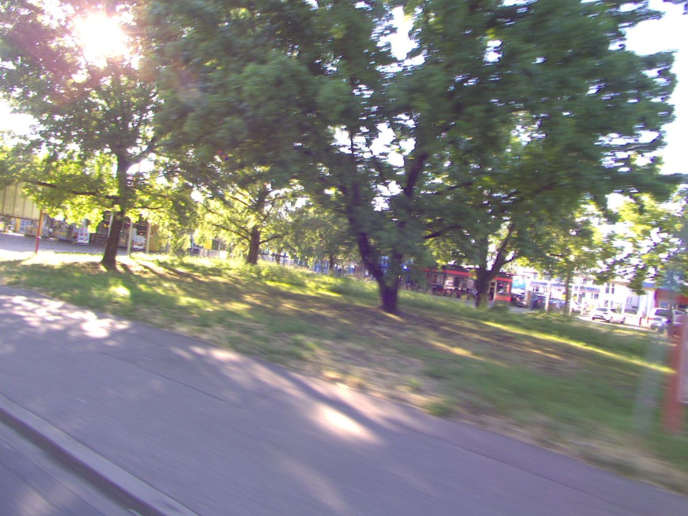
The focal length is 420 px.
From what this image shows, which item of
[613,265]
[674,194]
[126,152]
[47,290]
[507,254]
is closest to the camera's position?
[674,194]

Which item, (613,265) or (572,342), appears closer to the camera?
(572,342)

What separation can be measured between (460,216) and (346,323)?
3.65 m

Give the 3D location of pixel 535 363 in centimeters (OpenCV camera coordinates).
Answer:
(353, 186, 786)

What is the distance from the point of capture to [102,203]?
18071 millimetres

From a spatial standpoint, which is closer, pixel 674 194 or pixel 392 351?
pixel 392 351

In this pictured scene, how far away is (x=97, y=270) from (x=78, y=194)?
3453 mm

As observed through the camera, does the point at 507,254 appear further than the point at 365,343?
Yes

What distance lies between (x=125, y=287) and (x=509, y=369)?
29.7ft

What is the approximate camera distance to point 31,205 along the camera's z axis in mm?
18737

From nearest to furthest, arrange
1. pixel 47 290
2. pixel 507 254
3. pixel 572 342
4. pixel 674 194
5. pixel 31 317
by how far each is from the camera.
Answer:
pixel 31 317 → pixel 674 194 → pixel 47 290 → pixel 572 342 → pixel 507 254

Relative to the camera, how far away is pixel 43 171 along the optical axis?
13756 mm

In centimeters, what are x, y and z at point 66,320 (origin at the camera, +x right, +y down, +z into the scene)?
(-454, 98, 678)

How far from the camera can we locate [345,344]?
706cm

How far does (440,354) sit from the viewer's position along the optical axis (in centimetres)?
747

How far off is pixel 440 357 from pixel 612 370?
3.98m

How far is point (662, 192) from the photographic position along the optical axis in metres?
8.55

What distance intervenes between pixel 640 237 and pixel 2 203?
98.4 ft

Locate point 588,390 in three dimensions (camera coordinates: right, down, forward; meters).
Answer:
(3.48, 1.82, 6.09)

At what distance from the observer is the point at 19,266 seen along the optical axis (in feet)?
44.0

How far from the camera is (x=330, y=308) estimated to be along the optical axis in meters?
12.3

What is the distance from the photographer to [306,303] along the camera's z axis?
1277cm

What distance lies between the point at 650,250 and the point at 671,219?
270 centimetres
